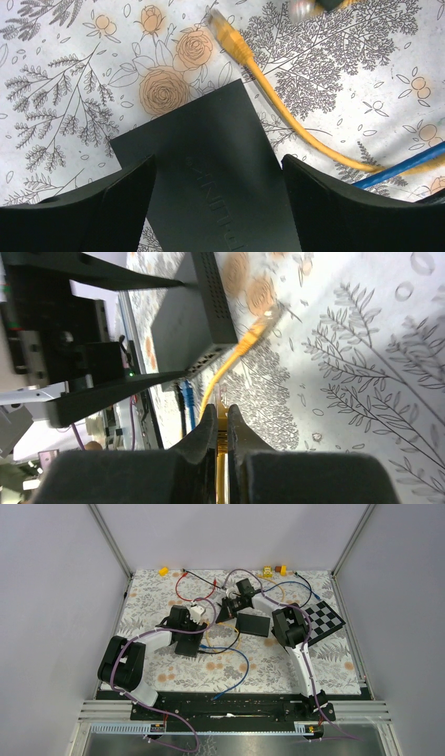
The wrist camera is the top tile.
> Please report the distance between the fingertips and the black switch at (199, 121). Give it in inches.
1.1
